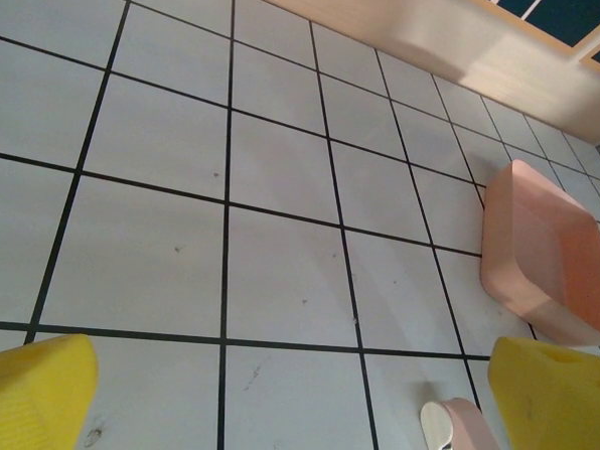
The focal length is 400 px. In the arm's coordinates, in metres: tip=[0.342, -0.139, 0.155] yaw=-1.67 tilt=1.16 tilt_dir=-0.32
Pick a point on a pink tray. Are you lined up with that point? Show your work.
Pink tray: pixel (545, 268)
Going straight down, the gripper lands at: (159, 435)
Error right in the picture ≈ 0.379 m
Error up in the picture ≈ 0.182 m
Picture right, in the arm's axes = (cos(yaw), sin(yaw)) = (cos(-1.67), sin(-1.67)) = (-0.099, -0.995)
Picture up, in the arm's axes = (-sin(yaw), cos(yaw)) = (0.995, -0.099)
Move = error right × picture right + error up × picture up = 0.379 × (-0.099, -0.995) + 0.182 × (0.995, -0.099) = (0.144, -0.395) m
Goal = tip + move = (0.342, -0.139) + (0.144, -0.395) = (0.486, -0.534) m
Distance to move = √(0.144² + (-0.395)²) = 0.420 m
Lined up (within 0.02 m)? 0.420 ≥ 0.02, so no
